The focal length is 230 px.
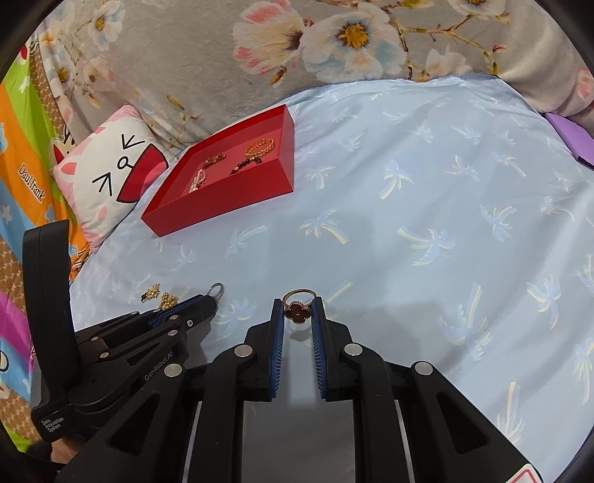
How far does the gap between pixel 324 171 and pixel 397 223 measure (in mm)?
131

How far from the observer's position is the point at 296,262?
7.85 inches

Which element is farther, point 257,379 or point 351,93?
point 351,93

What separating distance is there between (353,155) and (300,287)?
19.6cm

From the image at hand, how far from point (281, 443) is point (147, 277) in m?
0.274

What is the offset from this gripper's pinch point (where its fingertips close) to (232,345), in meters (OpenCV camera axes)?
(-0.053, 0.039, 0.037)

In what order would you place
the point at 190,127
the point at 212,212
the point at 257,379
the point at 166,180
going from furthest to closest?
the point at 190,127
the point at 166,180
the point at 212,212
the point at 257,379

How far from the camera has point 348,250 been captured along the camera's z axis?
18.9 centimetres

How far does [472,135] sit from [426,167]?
124 mm

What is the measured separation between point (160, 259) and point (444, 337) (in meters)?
0.337

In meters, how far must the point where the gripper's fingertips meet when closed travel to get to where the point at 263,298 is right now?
0.065

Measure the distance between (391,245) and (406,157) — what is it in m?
0.131

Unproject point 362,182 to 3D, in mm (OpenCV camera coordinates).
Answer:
(70, -74, 237)

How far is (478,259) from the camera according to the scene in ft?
0.447

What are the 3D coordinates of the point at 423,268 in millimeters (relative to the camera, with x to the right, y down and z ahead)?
(93, 13, 152)

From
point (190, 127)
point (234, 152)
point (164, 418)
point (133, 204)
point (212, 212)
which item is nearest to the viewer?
point (164, 418)

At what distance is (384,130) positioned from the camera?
28.8cm

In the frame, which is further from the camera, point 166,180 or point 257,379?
point 166,180

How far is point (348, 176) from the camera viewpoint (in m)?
0.254

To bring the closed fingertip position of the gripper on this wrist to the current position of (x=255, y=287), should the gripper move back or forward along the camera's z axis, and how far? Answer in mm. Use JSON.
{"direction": "forward", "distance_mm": 68}

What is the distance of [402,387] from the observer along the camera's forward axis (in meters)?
0.061

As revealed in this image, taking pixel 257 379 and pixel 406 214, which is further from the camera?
pixel 406 214

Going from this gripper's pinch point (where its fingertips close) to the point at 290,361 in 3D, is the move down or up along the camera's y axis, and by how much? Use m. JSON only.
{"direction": "down", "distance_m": 0.039}

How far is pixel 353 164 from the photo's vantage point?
26.6cm

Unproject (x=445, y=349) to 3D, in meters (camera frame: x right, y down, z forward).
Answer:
(0.091, 0.061, 0.111)

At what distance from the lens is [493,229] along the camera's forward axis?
14.5 centimetres

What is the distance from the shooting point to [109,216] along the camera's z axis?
46.0cm
